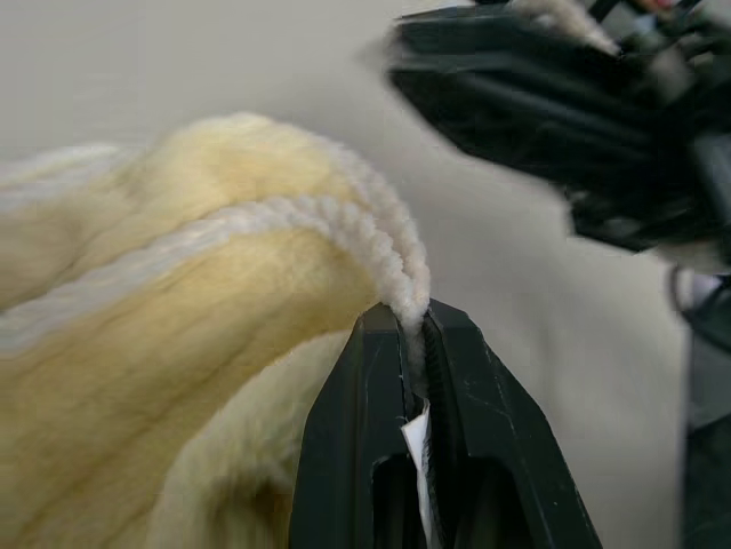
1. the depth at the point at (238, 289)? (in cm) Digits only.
10.2
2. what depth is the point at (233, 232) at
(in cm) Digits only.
10.3
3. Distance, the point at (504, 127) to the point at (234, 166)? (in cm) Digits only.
6.4
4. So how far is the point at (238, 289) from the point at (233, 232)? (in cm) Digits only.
1.3
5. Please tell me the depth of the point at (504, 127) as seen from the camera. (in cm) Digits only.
10.3
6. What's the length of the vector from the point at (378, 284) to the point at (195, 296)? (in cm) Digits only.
4.1
